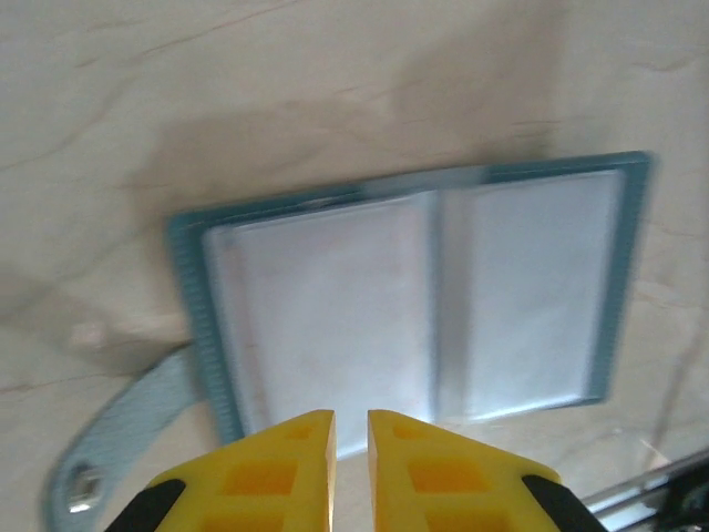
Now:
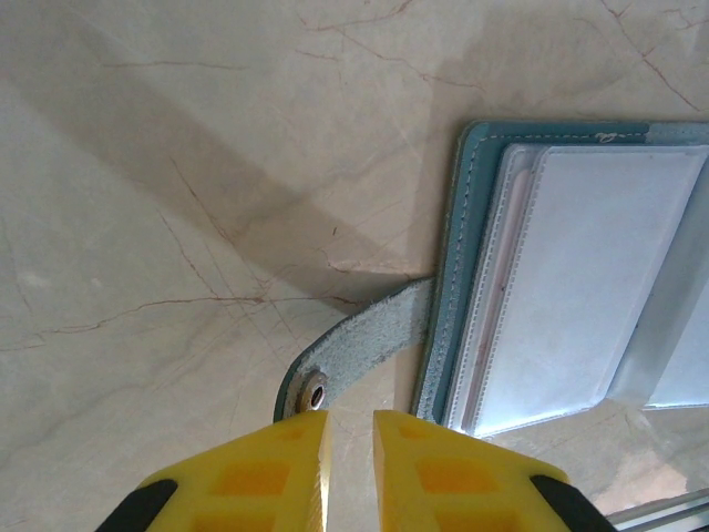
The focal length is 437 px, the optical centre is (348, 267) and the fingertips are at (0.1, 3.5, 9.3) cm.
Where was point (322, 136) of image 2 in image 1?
[31, 252]
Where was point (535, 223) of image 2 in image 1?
[259, 288]
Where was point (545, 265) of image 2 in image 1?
[291, 319]
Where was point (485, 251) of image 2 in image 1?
[221, 318]
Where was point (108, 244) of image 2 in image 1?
out of view
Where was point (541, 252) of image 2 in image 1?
[278, 310]
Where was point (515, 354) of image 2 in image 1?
[298, 398]
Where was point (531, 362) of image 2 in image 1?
[320, 402]
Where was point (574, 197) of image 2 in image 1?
[293, 260]
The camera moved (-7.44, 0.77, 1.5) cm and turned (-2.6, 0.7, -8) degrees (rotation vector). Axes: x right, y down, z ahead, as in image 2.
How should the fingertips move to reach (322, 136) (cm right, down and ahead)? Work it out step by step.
In image 1: (31, 252)
Lens distortion: small
Corrected for the turn = (31, 252) rotated by (2.6, -0.7, 8) degrees = (28, 187)
Disparity in x = 28 - 322 = -294 px
Pixels from centre = 28 - 348 = -320 px
Depth = (focal length * move right - pixels from centre * move ahead) / disparity = (437 * (-7.44) - (-320) * 1.5) / (-294) = (-3251.28 - (-480)) / (-294) = -2771.28 / (-294) = 9.4 cm
Right of the camera = (x - centre x) * depth / focal length = (322 - 348) * 9.4 / 437 = -0.6 cm
Down from the camera = (y - centre y) * depth / focal length = (136 - 267) * 9.4 / 437 = -2.8 cm
Offset = (right, down, depth) - fingertips = (-0.6, -2.8, 9.4) - (0.1, 3.5, 9.3) = (-0.7, -6.3, 0.1) cm
Between the fingers? no
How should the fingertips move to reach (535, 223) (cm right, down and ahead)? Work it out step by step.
In image 1: (259, 288)
Lens distortion: small
Corrected for the turn = (259, 288) rotated by (2.6, -0.7, 8) degrees = (253, 255)
Disparity in x = 253 - 535 = -282 px
Pixels from centre = 253 - 348 = -95 px
Depth = (focal length * move right - pixels from centre * move ahead) / disparity = (437 * (-7.44) - (-95) * 1.5) / (-282) = (-3251.28 - (-142.5)) / (-282) = -3108.78 / (-282) = 11.0 cm
Right of the camera = (x - centre x) * depth / focal length = (535 - 348) * 11.0 / 437 = 4.7 cm
Down from the camera = (y - centre y) * depth / focal length = (223 - 267) * 11.0 / 437 = -1.1 cm
Offset = (right, down, depth) - fingertips = (4.7, -1.1, 11.0) - (0.1, 3.5, 9.3) = (4.6, -4.6, 1.7) cm
Between the fingers? no
